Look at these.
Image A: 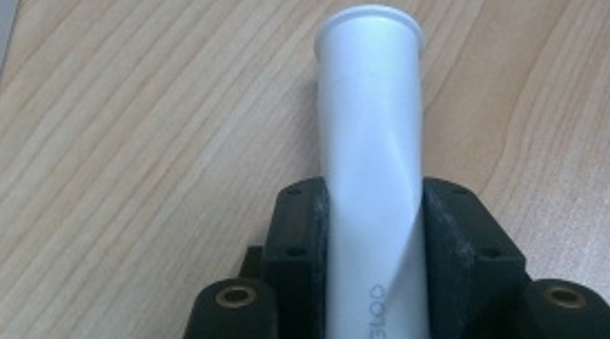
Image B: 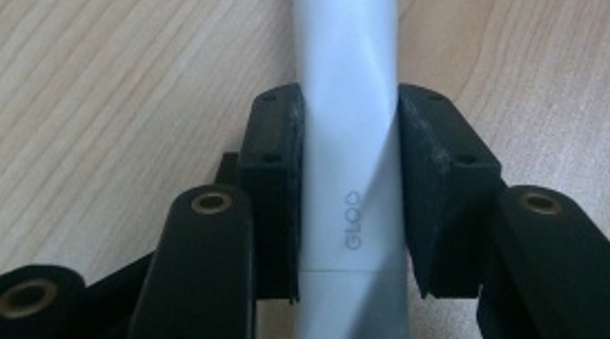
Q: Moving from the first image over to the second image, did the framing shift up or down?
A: Down.
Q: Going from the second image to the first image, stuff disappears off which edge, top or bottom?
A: Bottom.
